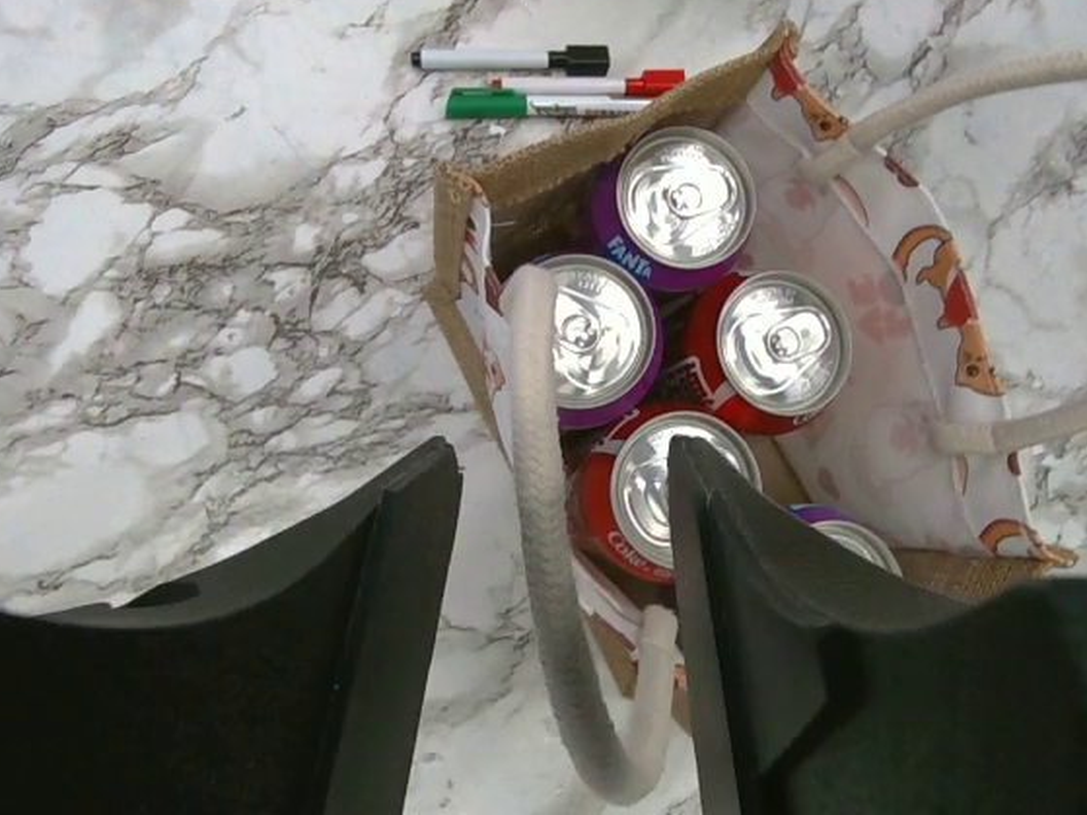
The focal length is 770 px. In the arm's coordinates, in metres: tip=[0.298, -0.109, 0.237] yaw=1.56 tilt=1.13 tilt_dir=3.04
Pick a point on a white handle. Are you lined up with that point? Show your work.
White handle: at (537, 526)
Spot straight below the gripper: (491, 511)
Error right in the picture ≈ -0.006 m (as if seen from straight overhead; perspective puts the point's pixel right of the landing spot)
Error up in the picture ≈ -0.014 m
Picture right, in the arm's axes = (cos(yaw), sin(yaw)) = (cos(1.56), sin(1.56)) = (0.011, 1.000)
Picture up, in the arm's axes = (-sin(yaw), cos(yaw)) = (-1.000, 0.011)
Move = error right × picture right + error up × picture up = -0.006 × (0.011, 1.000) + (-0.014) × (-1.000, 0.011) = (0.014, -0.006) m
Target = tip + move = (0.298, -0.109) + (0.014, -0.006) = (0.312, -0.115) m
Distance to move = √(0.014² + (-0.006)²) = 0.015 m
Lined up (within 0.02 m)? 0.015 < 0.02, so yes
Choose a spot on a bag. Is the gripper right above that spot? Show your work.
Bag: at (868, 339)
Spot straight below the gripper: (491, 511)
Error right in the picture ≈ 0.139 m
Error up in the picture ≈ 0.062 m
Picture right, in the arm's axes = (cos(yaw), sin(yaw)) = (cos(1.56), sin(1.56)) = (0.011, 1.000)
Picture up, in the arm's axes = (-sin(yaw), cos(yaw)) = (-1.000, 0.011)
Move = error right × picture right + error up × picture up = 0.139 × (0.011, 1.000) + 0.062 × (-1.000, 0.011) = (-0.060, 0.140) m
Target = tip + move = (0.298, -0.109) + (-0.060, 0.140) = (0.238, 0.031) m
Distance to move = √((-0.060)² + 0.140²) = 0.152 m
Lined up (within 0.02 m)? 0.152 ≥ 0.02, so no
